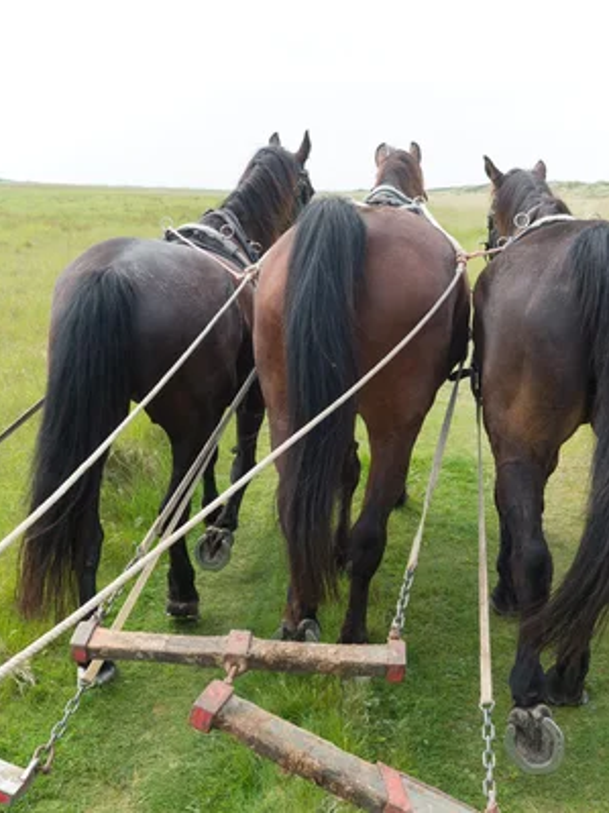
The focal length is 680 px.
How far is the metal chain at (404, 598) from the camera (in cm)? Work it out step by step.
Edge pixels: (413, 565), (393, 639)
True span ≈ 23.4 cm
Span in the image = √((413 − 393)² + (639 − 565)²) = 77 px
Distance = focal length × true span / span in the image = 680 × 23.4 / 77 = 206.6 cm
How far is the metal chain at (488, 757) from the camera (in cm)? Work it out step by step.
Edge pixels: (487, 702), (491, 812)
True span ≈ 28.2 cm
Span in the image = √((491 − 487)² + (812 − 702)²) = 110 px
Distance = focal length × true span / span in the image = 680 × 28.2 / 110 = 174.3 cm
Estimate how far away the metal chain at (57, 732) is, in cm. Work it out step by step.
Edge pixels: (85, 678), (34, 774)
True span ≈ 28.5 cm
Span in the image = √((85 − 34)² + (774 − 678)²) = 109 px
Distance = focal length × true span / span in the image = 680 × 28.5 / 109 = 177.8 cm
